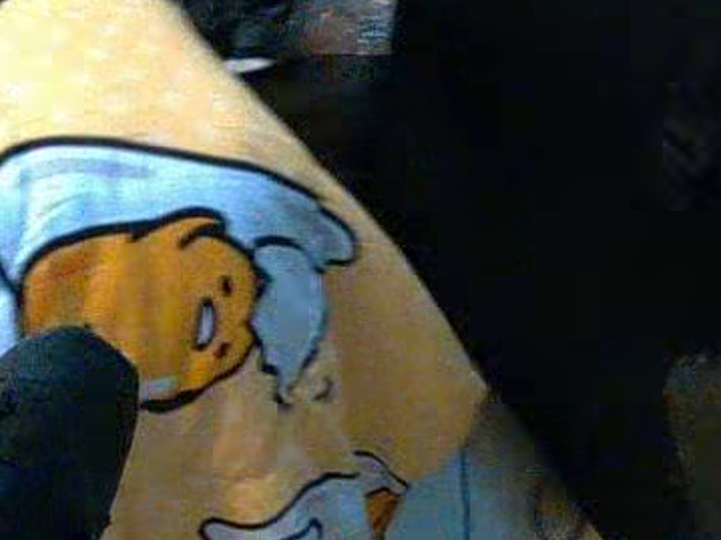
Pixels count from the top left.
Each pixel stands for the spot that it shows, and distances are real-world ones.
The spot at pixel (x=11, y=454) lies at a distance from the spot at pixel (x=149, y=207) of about 34.2 centimetres.
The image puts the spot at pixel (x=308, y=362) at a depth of 47.1 centimetres.
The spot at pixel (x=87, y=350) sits 9.5 centimetres from the camera.
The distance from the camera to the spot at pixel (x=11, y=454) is 7.1 centimetres.
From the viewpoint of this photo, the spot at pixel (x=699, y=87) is 57.2 centimetres away.
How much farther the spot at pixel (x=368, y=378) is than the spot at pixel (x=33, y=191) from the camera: 13.5 centimetres.
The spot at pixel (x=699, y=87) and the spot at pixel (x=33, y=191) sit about 43.9 centimetres from each other.
